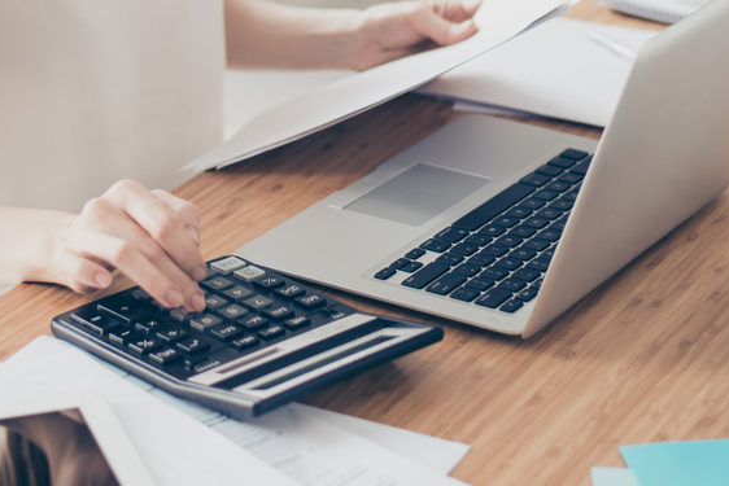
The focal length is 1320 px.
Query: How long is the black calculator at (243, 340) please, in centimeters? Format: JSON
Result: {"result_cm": 19.6}
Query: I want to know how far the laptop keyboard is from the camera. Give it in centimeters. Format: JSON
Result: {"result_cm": 79.5}
